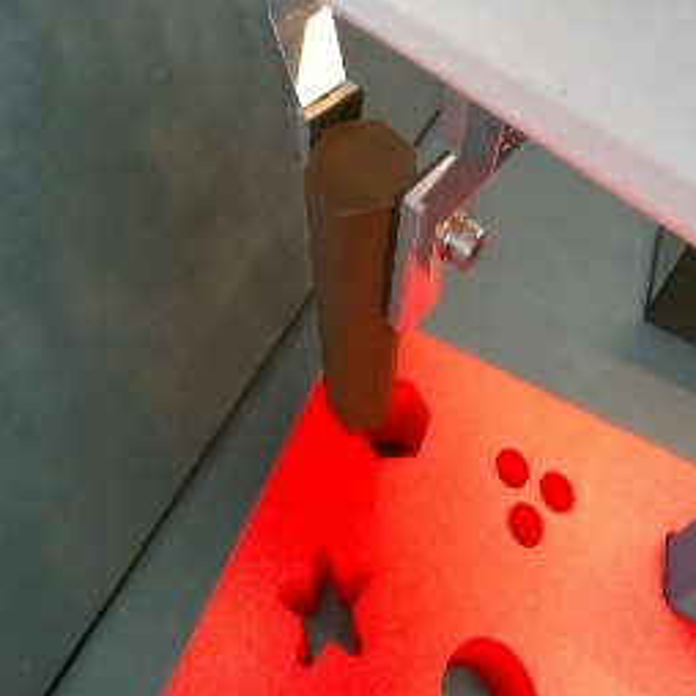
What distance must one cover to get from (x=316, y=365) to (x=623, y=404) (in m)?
0.196

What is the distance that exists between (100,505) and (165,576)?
0.143ft

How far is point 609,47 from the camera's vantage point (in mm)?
63

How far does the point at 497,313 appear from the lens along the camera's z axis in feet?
1.002

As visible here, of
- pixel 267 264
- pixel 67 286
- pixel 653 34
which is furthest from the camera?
pixel 267 264

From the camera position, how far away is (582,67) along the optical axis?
0.213ft

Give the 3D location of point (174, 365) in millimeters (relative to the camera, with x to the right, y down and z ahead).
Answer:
(-98, 8, 240)

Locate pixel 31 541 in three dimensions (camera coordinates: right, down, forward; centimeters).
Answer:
(-14.6, 6.7, 19.3)

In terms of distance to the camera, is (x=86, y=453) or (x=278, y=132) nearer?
(x=86, y=453)

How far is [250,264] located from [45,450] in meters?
0.136

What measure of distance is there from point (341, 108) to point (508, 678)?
0.176 meters

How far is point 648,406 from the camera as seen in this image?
271 mm

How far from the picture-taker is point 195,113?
0.844ft

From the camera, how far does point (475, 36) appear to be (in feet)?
0.241

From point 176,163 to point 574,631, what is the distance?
262mm

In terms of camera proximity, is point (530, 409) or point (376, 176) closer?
point (376, 176)

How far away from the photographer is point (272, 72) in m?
0.294

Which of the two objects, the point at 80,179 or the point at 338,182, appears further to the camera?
the point at 80,179

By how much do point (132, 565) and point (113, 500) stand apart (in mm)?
30

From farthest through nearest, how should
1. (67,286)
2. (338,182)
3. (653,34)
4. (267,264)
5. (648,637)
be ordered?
(267,264) → (67,286) → (648,637) → (338,182) → (653,34)

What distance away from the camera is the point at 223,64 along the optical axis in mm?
271

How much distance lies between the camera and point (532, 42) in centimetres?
6.8

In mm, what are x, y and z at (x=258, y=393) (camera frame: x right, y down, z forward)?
(-57, 22, 275)
